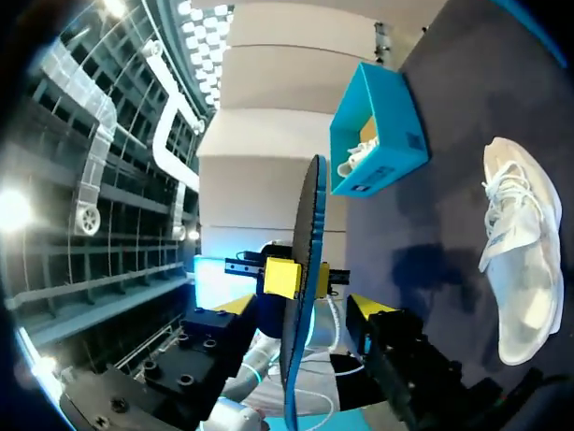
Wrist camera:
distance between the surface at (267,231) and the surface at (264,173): 0.55 m
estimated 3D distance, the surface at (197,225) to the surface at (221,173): 6.77 m
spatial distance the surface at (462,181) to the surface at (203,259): 1.74 m
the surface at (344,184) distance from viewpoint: 0.58 m
